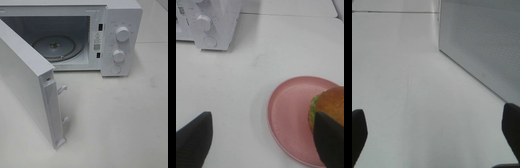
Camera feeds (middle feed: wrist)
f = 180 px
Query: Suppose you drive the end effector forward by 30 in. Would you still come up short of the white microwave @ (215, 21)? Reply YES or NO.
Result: NO.
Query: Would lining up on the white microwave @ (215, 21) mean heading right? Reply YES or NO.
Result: NO.
